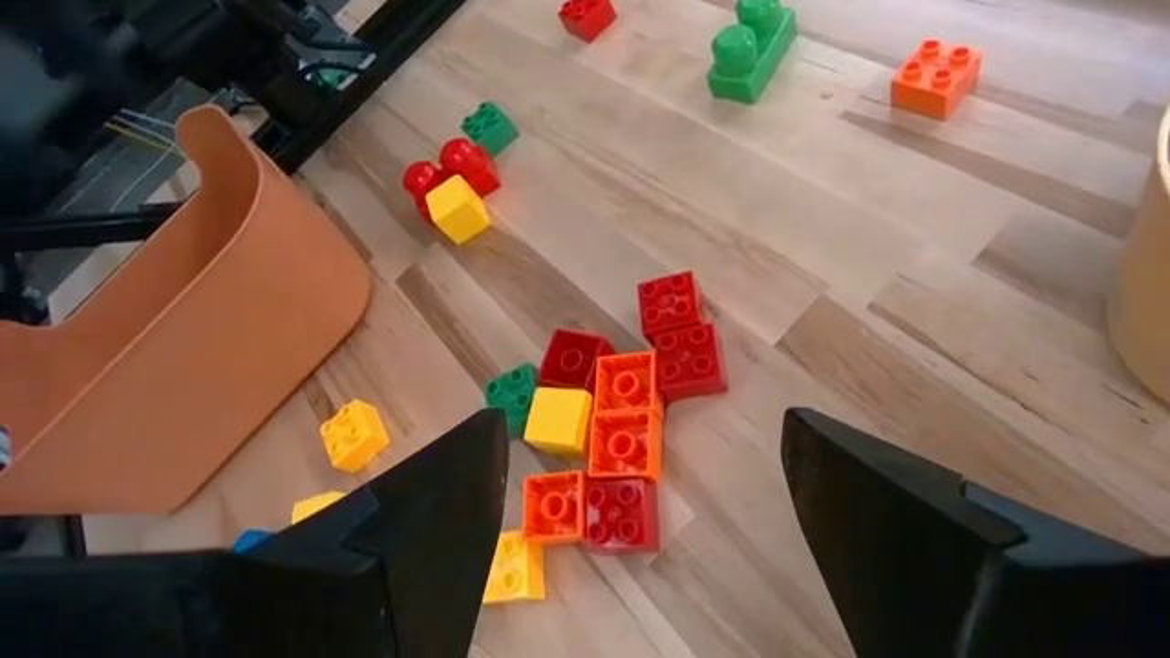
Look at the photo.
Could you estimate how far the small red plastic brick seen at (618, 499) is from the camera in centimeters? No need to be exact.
about 28 cm
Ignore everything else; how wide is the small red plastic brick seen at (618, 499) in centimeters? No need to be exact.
about 3 cm
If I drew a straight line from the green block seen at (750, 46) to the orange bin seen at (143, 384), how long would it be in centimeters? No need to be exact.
about 41 cm
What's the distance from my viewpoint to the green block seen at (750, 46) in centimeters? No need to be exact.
about 36 cm
